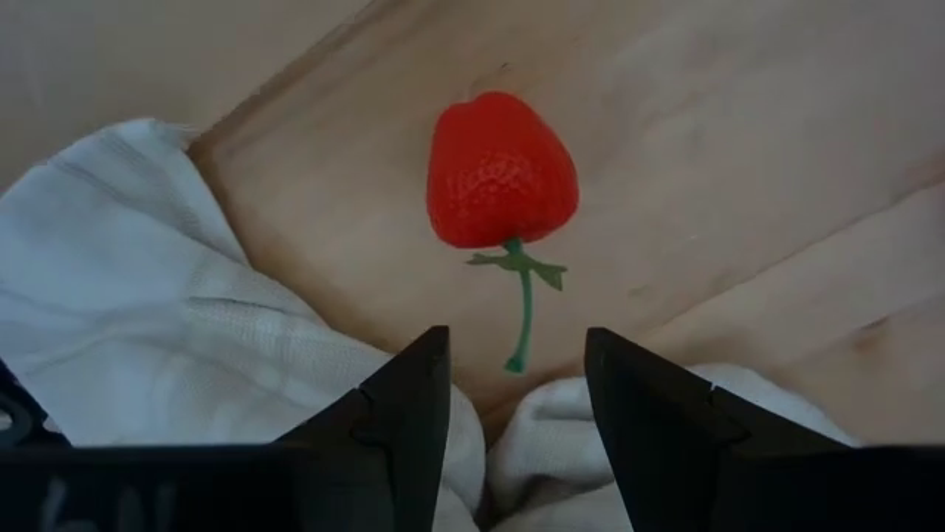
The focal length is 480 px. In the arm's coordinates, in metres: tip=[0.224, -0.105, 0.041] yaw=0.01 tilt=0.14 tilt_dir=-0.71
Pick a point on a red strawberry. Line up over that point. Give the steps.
Red strawberry: at (504, 176)
Where the gripper would land: (490, 259)
Offset right in the image ≈ -0.001 m
Offset up in the image ≈ 0.036 m
Image right, in the arm's axes = (cos(yaw), sin(yaw)) = (cos(0.01), sin(0.01)) = (1.000, 0.010)
Image up, in the arm's axes = (-sin(yaw), cos(yaw)) = (-0.010, 1.000)
Move = offset right * image right + offset up * image up = -0.001 * (1.000, 0.010) + 0.036 * (-0.010, 1.000) = (-0.001, 0.036) m
Target = tip + move = (0.224, -0.105) + (-0.001, 0.036) = (0.223, -0.069) m
Length of the move = sqrt((-0.001)^2 + 0.036^2) = 0.036 m
Lined up already (within 0.02 m)? 0.036 >= 0.02, so no
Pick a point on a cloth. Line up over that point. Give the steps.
Cloth: at (166, 349)
Where the gripper would land: (490, 259)
Offset right in the image ≈ -0.098 m
Offset up in the image ≈ -0.016 m
Image right, in the arm's axes = (cos(yaw), sin(yaw)) = (cos(0.01), sin(0.01)) = (1.000, 0.010)
Image up, in the arm's axes = (-sin(yaw), cos(yaw)) = (-0.010, 1.000)
Move = offset right * image right + offset up * image up = -0.098 * (1.000, 0.010) + (-0.016) * (-0.010, 1.000) = (-0.098, -0.017) m
Target = tip + move = (0.224, -0.105) + (-0.098, -0.017) = (0.126, -0.122) m
Length of the move = sqrt((-0.098)^2 + (-0.017)^2) = 0.099 m
Lined up already (within 0.02 m)? 0.099 >= 0.02, so no
